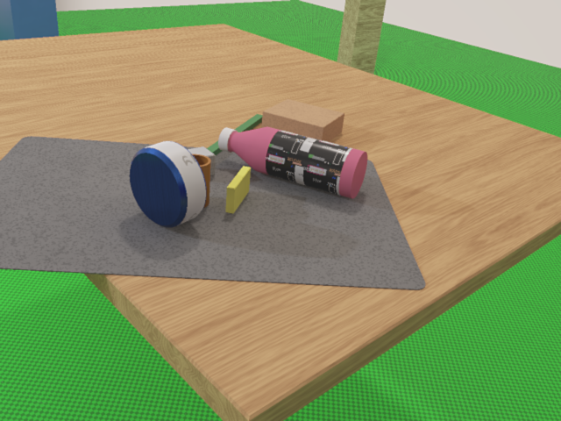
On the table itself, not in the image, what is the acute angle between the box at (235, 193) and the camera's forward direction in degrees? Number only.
11
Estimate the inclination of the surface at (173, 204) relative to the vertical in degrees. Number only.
0
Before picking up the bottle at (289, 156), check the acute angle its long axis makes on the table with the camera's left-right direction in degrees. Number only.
25
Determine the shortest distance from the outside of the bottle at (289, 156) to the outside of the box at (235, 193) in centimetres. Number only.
3.4
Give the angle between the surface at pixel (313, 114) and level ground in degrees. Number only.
0
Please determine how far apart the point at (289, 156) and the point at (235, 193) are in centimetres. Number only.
9.7
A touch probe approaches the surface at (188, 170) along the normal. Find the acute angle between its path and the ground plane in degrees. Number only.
41
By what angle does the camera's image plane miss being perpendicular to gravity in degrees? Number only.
61
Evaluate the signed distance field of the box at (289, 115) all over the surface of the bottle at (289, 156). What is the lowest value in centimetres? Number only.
9.4
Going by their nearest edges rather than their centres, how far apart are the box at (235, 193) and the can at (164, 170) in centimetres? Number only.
4.0
